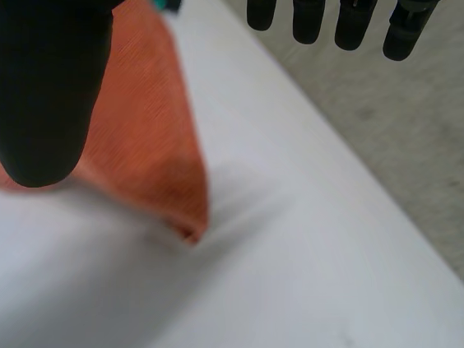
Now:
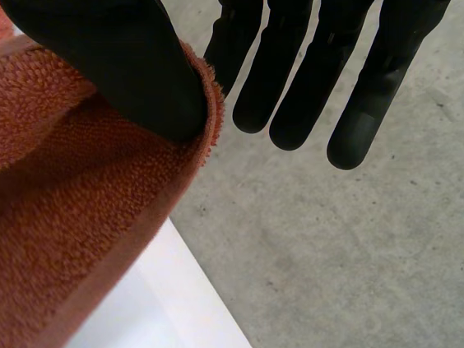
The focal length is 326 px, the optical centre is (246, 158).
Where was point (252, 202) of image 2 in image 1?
[428, 96]
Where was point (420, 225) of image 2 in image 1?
out of view
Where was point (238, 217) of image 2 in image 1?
[411, 115]
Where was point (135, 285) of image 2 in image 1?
[320, 181]
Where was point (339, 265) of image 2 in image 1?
out of view
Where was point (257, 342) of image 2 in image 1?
[441, 245]
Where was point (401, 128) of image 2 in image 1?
out of view
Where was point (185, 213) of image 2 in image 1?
[347, 119]
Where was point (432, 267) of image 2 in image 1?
out of view
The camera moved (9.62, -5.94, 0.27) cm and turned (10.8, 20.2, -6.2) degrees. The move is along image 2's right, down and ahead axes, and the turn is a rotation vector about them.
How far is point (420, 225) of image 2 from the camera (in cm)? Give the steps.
Same point in image 1: out of view, so can't triangulate
Depth by eye ≈ 58.4 cm
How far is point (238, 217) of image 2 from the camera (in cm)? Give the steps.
Same point in image 1: (411, 115)
Lens distortion: small
With the camera's turn undone = (411, 115) rotated by (-10.8, -20.2, 6.2) degrees = (284, 189)
Parallax in x = 284 - 238 = 46 px
Pixels from centre = 284 - 246 = 38 px
Depth = (focal length * move right - pixels from centre * move ahead) / parallax = (326 * 9.62 - 38 * 0.27) / 46 = (3136.12 - 10.26) / 46 = 3125.86 / 46 = 68.0 cm
